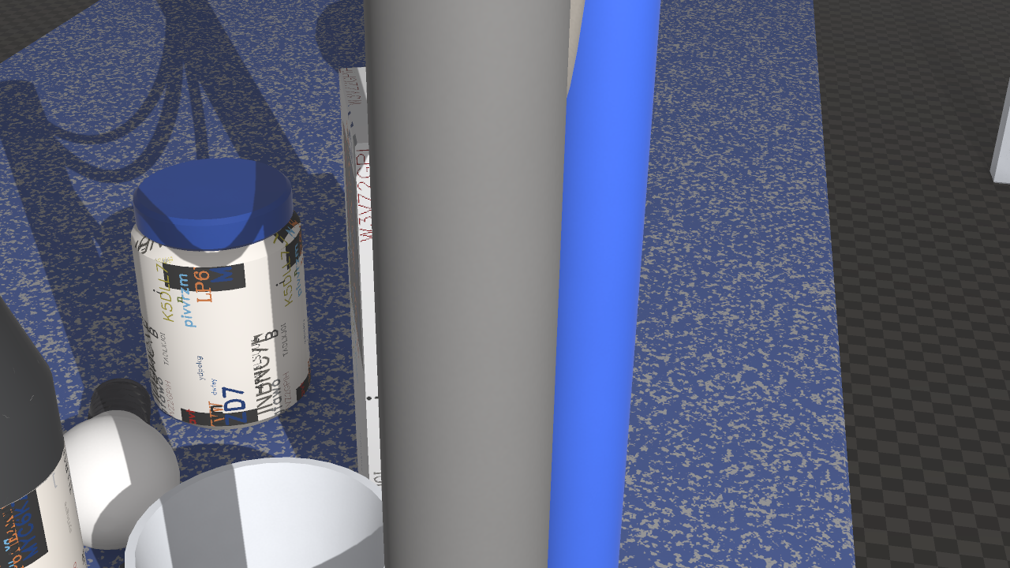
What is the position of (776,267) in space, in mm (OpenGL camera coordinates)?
(155, 10, -744)

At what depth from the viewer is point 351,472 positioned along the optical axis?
1.408ft

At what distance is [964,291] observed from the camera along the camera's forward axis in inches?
87.78

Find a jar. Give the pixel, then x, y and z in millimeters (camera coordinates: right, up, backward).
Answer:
[222,291], at (-121, -3, -556)

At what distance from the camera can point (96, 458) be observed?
1.628 ft

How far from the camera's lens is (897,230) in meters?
2.430

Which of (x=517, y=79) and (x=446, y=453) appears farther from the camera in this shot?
(x=446, y=453)

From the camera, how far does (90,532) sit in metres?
0.499

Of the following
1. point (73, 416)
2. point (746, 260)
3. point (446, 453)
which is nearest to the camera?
point (446, 453)

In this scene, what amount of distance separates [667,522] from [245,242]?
0.213 meters

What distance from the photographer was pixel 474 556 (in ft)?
0.539

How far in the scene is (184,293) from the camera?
557 millimetres

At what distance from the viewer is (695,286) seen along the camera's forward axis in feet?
2.371

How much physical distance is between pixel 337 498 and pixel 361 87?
0.137 m

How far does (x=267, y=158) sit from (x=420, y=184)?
0.746 metres

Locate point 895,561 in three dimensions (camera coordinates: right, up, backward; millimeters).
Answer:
(486, -345, -1621)

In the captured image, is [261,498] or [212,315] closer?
[261,498]

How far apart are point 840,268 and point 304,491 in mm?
1975
